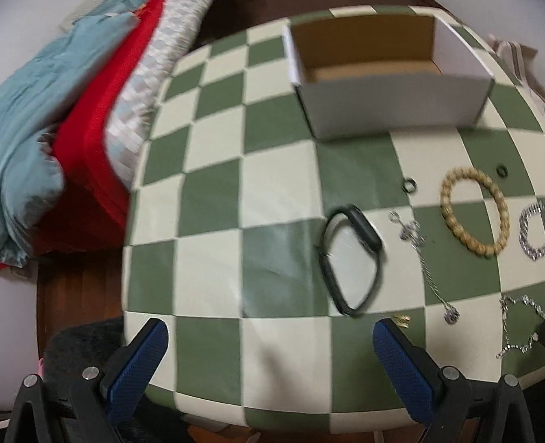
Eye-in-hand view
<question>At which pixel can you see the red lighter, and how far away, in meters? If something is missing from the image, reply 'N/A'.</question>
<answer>N/A</answer>
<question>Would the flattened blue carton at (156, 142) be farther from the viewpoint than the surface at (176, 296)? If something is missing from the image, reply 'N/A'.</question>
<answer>N/A</answer>
<question>Find the table. Give the pixel, then the depth in meters. If something is missing from the image, reply 'N/A'.</question>
<answer>(210, 264), 0.224 m</answer>
<question>Which is closer to where the photo was taken from, the surface at (171, 176) or the open white cardboard box at (389, 105)? If something is missing from the image, reply 'N/A'.</question>
<answer>The open white cardboard box at (389, 105), I think.</answer>
